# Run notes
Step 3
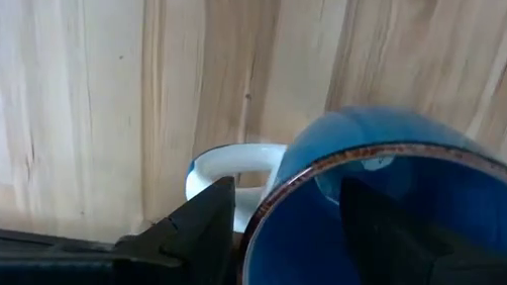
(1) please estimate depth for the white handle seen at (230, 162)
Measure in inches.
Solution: The camera sees the white handle seen at (230, 162) at a depth of 6.7 inches.
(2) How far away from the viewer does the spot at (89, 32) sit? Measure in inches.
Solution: In this image, the depth of the spot at (89, 32) is roughly 6.6 inches.
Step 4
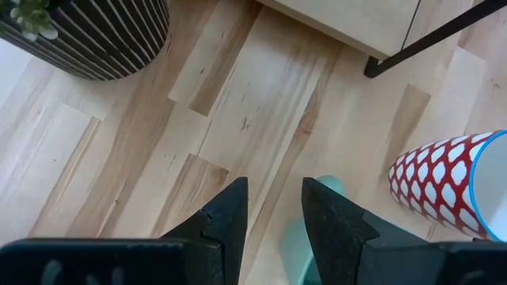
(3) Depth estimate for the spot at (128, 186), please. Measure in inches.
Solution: The spot at (128, 186) lies at roughly 9.7 inches from the camera.
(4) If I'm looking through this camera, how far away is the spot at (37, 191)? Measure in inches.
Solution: From the lens, the spot at (37, 191) is about 9.3 inches away.
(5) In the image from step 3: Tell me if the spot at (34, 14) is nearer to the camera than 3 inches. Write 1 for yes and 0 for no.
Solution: 0
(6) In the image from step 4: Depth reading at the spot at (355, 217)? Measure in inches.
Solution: The spot at (355, 217) appears at a camera distance of 2.7 inches.
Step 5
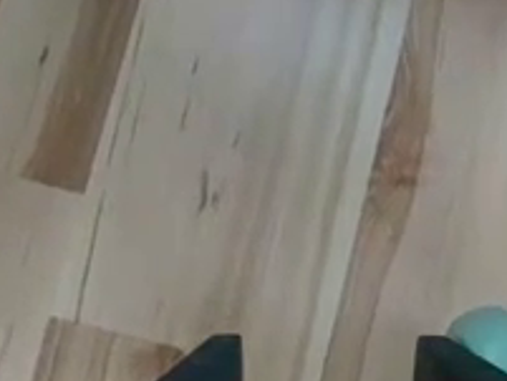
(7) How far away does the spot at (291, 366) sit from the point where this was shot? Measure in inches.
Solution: The spot at (291, 366) appears at a camera distance of 10.2 inches.
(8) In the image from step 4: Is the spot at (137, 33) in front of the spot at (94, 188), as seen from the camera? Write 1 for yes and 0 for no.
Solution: 1
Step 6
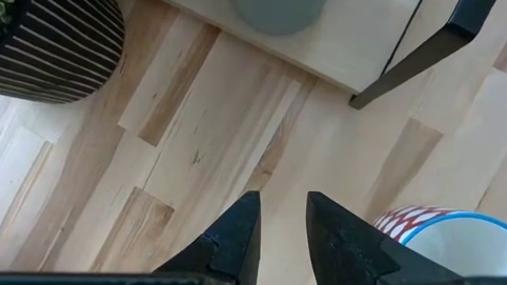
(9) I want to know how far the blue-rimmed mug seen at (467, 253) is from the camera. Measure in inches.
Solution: The blue-rimmed mug seen at (467, 253) sits 7.3 inches from the camera.
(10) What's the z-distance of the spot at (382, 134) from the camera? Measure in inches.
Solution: The camera is separated from the spot at (382, 134) by 11.4 inches.
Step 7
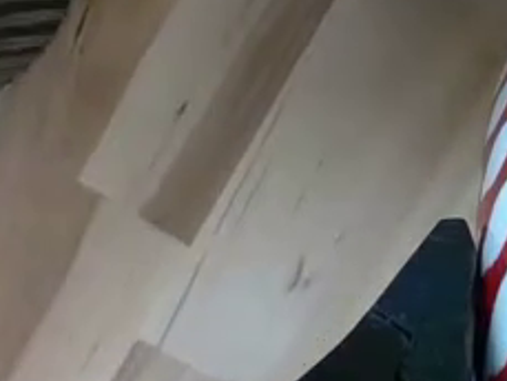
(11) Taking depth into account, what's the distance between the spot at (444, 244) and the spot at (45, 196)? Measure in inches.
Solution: The spot at (444, 244) and the spot at (45, 196) sit about 7.9 inches from each other.
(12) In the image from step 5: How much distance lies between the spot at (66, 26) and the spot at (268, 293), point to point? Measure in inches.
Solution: A straight line from the spot at (66, 26) to the spot at (268, 293) would be 4.3 inches long.
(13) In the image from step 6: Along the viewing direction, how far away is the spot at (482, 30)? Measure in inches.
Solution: As far as I can tell, the spot at (482, 30) is 11.3 inches from the camera.
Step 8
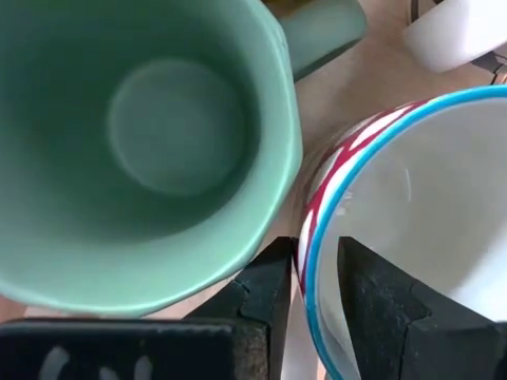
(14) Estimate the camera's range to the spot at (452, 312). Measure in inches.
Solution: Along the camera's viewing axis, the spot at (452, 312) is 2.3 inches out.
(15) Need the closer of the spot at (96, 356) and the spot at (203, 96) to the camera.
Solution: Comparing the spot at (96, 356) and the spot at (203, 96), the smaller distance from the camera belongs to the spot at (96, 356).
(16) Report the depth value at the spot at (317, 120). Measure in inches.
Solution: The range from the camera to the spot at (317, 120) is 6.8 inches.
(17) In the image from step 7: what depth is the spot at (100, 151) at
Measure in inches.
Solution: From the lens, the spot at (100, 151) is about 10.3 inches away.
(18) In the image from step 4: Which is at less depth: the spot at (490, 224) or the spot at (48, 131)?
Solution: From the camera's viewpoint, the closer of the spot at (490, 224) and the spot at (48, 131) is the spot at (490, 224).
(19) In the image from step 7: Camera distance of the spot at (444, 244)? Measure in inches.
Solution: The depth of the spot at (444, 244) is 3.7 inches.
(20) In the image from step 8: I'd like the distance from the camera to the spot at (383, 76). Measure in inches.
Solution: The z-distance from the camera to the spot at (383, 76) is 6.5 inches.
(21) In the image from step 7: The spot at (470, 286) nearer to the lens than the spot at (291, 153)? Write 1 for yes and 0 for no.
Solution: 1
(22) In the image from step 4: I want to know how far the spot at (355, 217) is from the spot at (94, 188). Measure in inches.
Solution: The spot at (355, 217) and the spot at (94, 188) sit about 9.9 inches from each other.
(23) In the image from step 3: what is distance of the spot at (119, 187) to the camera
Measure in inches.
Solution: Relative to the camera, the spot at (119, 187) sits at a depth of 7.9 inches.
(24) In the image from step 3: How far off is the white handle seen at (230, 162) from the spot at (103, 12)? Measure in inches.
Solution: Going straight from the spot at (103, 12) to the white handle seen at (230, 162) covers 3.9 inches.
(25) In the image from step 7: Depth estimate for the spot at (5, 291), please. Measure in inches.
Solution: The spot at (5, 291) sits 11.1 inches from the camera.
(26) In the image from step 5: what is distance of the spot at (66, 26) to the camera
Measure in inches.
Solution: Relative to the camera, the spot at (66, 26) sits at a depth of 10.7 inches.
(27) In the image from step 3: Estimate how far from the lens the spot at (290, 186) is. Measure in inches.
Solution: The spot at (290, 186) appears at a camera distance of 3.2 inches.
